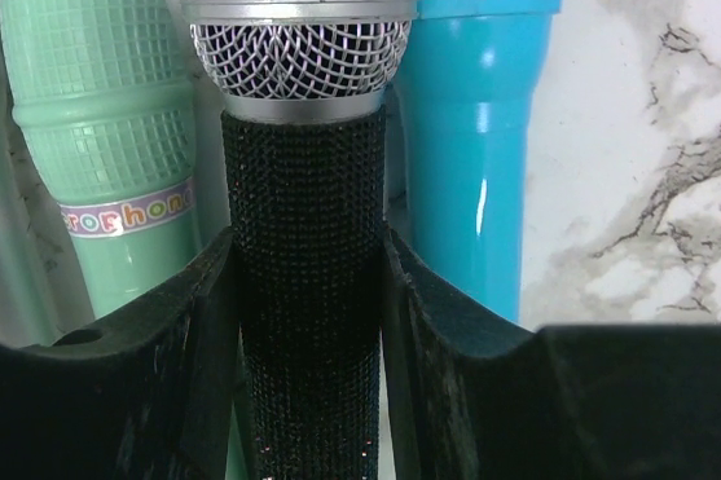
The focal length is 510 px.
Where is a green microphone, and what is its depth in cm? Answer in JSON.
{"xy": [100, 75], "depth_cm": 12.0}
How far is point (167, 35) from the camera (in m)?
0.13
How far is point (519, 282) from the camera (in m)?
0.16
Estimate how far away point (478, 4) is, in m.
0.12
